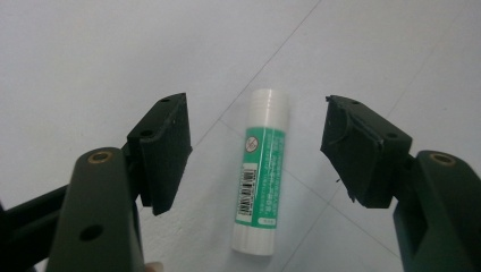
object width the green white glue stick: 2.3 centimeters
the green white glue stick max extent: 9.4 centimeters
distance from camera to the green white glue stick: 13.8 centimeters
